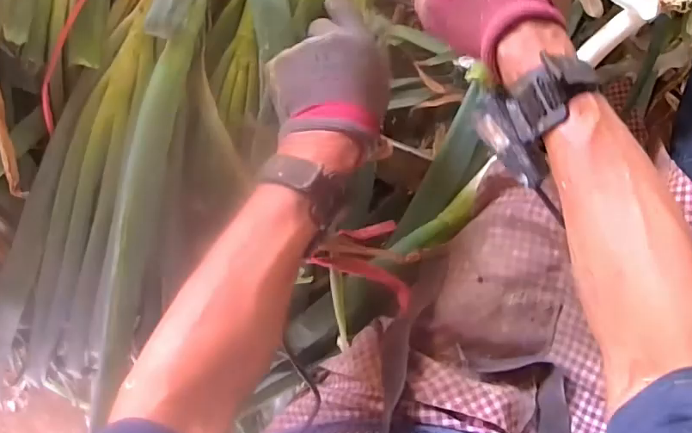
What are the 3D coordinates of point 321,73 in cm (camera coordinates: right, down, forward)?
(-1.8, -10.5, 37.7)

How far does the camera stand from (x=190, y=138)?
1.449 feet

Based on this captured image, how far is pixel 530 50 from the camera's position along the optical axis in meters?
0.292

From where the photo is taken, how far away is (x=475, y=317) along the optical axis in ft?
1.389

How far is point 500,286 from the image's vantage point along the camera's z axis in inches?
16.65

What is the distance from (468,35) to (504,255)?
0.193 metres

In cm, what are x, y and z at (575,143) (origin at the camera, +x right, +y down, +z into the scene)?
(13.2, -3.6, 27.8)

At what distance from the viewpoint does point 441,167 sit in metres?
0.489

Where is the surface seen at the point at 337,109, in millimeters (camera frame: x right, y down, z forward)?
(-6, -77, 374)

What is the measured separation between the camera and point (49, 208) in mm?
444

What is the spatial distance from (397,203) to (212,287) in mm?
282

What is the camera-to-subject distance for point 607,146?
0.269 m

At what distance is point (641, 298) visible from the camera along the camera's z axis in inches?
9.66

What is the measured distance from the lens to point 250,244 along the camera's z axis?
1.097 feet
